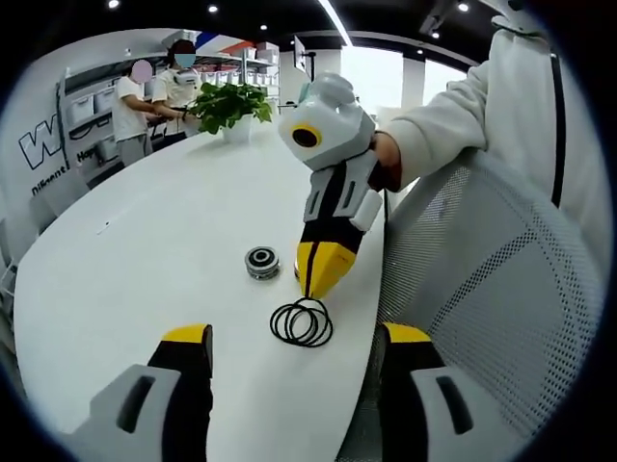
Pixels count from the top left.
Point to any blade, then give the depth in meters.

I don't see the blade anywhere in the frame.

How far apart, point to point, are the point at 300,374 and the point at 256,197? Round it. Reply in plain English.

Best guess: 0.33 m.

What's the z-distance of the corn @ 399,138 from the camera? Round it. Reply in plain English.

I can't find the corn in this picture.

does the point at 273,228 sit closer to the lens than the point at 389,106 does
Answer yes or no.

Yes

